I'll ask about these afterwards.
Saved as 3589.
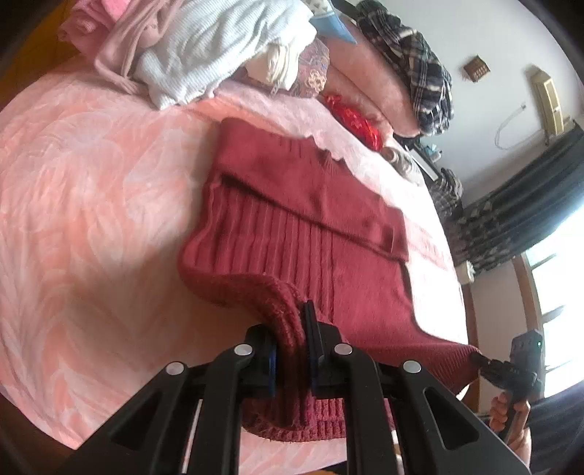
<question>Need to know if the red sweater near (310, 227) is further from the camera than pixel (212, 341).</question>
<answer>Yes</answer>
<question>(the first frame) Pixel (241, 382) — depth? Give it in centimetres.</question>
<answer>6.4 cm</answer>
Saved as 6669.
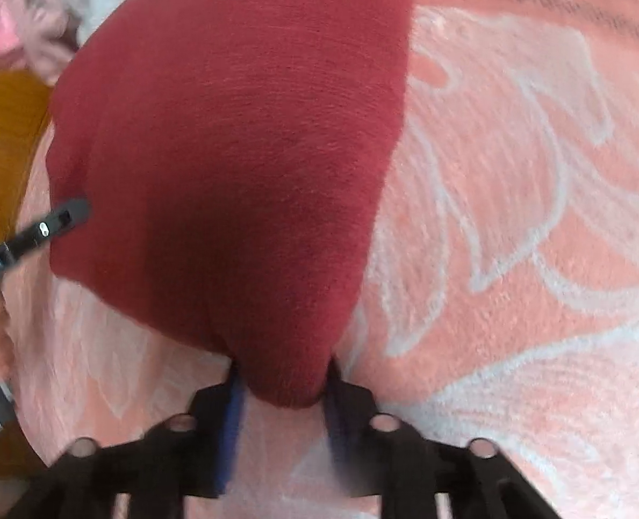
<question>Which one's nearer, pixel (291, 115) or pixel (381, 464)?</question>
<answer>Pixel (381, 464)</answer>
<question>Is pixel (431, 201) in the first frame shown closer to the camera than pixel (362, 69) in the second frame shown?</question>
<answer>No</answer>
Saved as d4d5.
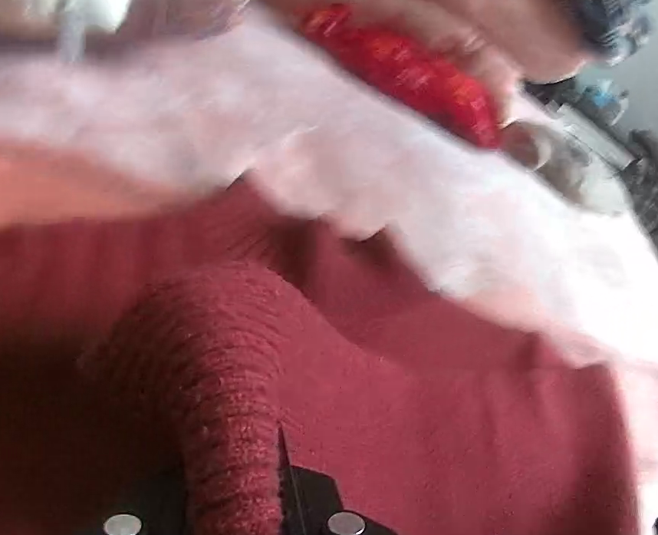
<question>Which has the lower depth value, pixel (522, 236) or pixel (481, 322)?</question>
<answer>Pixel (481, 322)</answer>
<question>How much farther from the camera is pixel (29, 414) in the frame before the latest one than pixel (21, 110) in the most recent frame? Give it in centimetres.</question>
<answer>4.7 cm</answer>
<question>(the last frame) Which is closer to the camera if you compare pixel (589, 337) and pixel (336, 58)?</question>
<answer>Pixel (589, 337)</answer>
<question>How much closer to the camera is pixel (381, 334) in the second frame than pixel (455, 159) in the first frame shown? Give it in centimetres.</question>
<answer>167.6 cm</answer>
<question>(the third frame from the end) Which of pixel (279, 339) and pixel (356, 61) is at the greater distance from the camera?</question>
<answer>Pixel (356, 61)</answer>
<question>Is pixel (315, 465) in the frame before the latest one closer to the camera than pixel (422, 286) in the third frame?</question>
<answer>Yes</answer>
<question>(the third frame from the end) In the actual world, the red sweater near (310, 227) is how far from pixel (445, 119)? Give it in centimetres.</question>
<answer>94.5 cm</answer>
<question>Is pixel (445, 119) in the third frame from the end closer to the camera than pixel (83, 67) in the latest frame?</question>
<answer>No</answer>
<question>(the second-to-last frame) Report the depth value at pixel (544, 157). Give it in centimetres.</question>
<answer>9.7 cm</answer>
